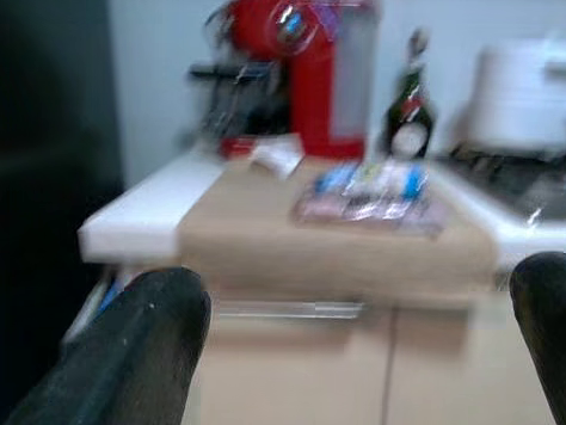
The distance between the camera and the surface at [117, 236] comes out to 19.3 inches.
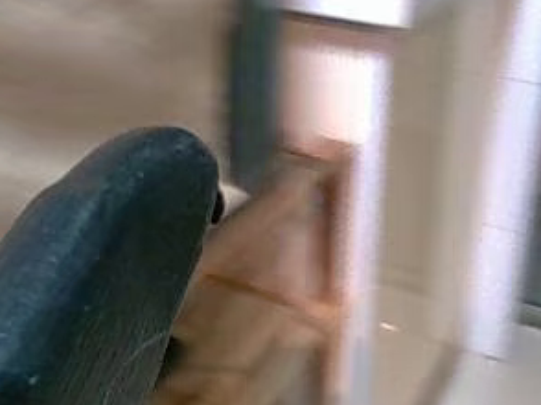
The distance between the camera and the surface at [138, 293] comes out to 3.2 inches.
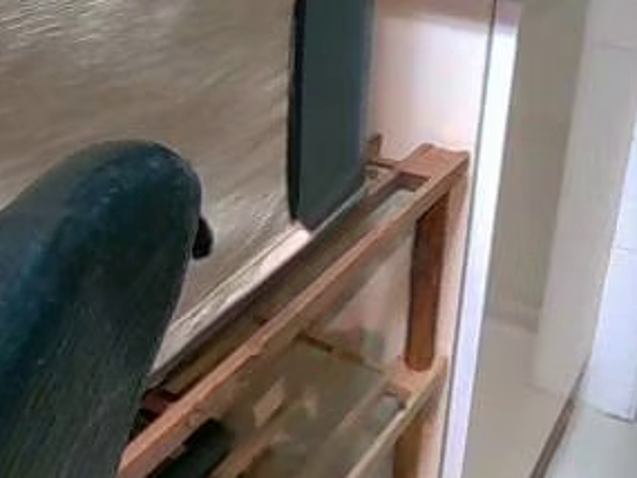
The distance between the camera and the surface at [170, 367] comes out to 16.5 inches.
